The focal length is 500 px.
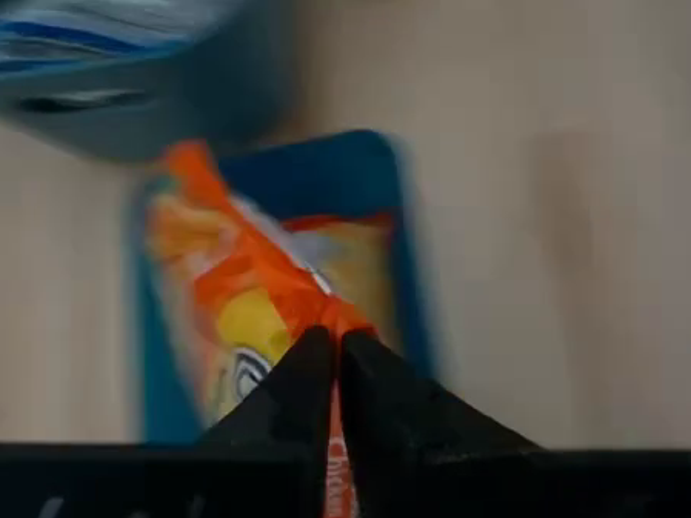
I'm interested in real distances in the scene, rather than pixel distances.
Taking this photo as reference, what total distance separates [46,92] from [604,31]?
279 mm

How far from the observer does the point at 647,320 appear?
0.243 meters

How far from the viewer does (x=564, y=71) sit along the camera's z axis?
0.275 metres

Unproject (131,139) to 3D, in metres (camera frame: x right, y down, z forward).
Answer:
(-0.114, -0.064, 0.256)

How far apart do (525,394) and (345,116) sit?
0.174m

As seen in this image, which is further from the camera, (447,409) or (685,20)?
(685,20)

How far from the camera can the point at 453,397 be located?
75mm

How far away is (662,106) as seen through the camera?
0.867 feet

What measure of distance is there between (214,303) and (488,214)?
0.540 ft

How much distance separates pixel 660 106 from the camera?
264 millimetres

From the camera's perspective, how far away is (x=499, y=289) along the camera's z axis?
0.834 feet

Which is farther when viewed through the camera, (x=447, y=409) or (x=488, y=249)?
(x=488, y=249)

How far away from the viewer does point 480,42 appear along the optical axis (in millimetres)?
285

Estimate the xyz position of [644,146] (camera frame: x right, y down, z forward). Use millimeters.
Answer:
(146, -55, 261)

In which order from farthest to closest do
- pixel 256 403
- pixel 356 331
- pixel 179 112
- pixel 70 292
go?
pixel 70 292, pixel 179 112, pixel 356 331, pixel 256 403

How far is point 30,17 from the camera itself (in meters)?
0.218

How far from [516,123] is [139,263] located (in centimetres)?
22.2
